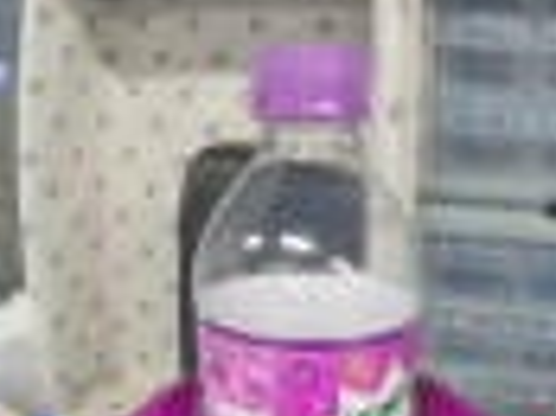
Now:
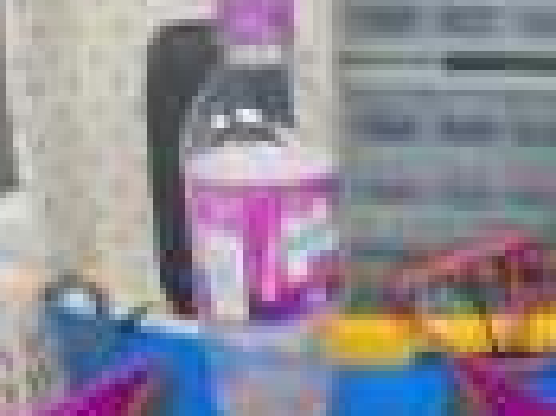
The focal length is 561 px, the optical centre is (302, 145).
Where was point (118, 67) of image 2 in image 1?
[152, 171]
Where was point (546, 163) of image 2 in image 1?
out of view
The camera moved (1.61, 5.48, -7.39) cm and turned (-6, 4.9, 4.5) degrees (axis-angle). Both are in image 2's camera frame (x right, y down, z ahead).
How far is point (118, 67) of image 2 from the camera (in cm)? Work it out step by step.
Same point in image 1: (152, 171)
Lens distortion: too large to triangulate
Depth ≈ 45.9 cm
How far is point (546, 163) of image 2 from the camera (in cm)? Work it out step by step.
Same point in image 1: out of view, so can't triangulate
Depth ≈ 40.3 cm
